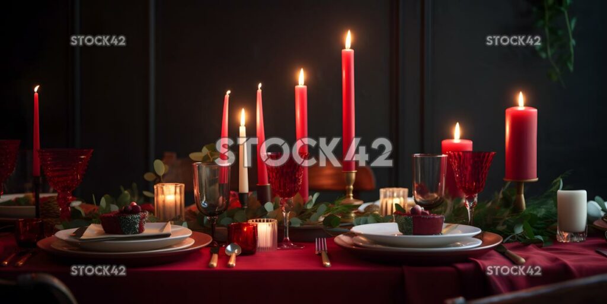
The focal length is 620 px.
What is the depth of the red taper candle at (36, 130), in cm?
146.9
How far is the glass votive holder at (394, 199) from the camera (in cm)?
174.9
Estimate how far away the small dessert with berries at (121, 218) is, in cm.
115.6
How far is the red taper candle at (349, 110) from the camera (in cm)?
149.7
